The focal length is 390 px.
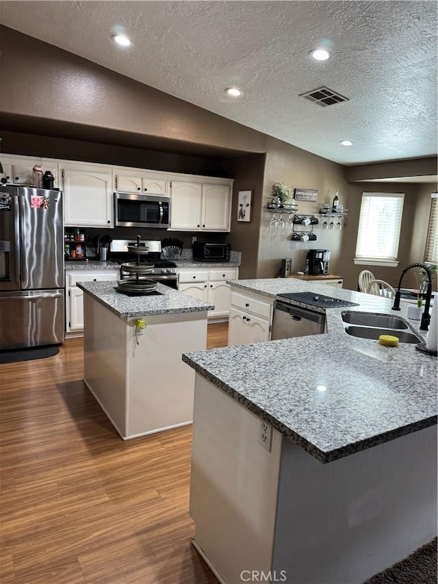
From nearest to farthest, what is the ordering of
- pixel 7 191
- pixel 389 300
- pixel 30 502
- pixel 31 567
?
1. pixel 31 567
2. pixel 30 502
3. pixel 389 300
4. pixel 7 191

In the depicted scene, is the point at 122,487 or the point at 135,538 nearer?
the point at 135,538

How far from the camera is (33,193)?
12.9 feet

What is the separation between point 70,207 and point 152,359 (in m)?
2.78

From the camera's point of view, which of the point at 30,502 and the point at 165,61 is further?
the point at 165,61

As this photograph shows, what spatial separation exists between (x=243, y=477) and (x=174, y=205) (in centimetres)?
444

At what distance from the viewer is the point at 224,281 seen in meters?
5.66

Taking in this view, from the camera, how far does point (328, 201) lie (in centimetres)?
617

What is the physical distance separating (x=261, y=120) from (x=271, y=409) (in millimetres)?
4210

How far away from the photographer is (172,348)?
8.73 ft

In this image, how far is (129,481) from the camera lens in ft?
7.27

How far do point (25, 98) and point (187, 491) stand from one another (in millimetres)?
3598

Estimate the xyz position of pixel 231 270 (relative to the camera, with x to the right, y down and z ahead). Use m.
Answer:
(0.19, -0.32, 5.71)

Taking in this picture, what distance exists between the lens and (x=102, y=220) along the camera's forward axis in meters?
4.82

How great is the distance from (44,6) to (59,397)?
306 cm

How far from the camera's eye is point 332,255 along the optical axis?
645 centimetres

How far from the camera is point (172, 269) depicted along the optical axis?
5.12 meters

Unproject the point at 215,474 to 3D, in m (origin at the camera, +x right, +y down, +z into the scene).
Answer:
(-0.01, 0.72, 1.54)

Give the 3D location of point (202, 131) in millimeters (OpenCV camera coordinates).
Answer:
(-193, -1920, 4676)

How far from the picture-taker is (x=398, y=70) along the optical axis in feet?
9.70

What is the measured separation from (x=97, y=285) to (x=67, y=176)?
76.1 inches

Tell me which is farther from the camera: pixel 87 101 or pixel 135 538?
pixel 87 101

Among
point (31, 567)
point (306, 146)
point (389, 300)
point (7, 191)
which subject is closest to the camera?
point (31, 567)
